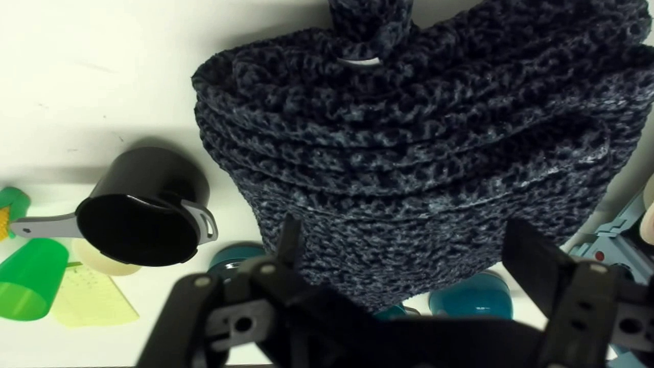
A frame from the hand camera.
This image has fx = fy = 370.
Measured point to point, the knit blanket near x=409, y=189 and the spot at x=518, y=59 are 129 mm apart.
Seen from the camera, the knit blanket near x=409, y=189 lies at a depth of 258 mm.
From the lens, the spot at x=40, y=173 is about 428 mm away.
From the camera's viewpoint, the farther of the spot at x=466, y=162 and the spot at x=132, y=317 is the spot at x=132, y=317.
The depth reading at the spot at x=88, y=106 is 382 mm.
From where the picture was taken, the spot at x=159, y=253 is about 406 mm away.
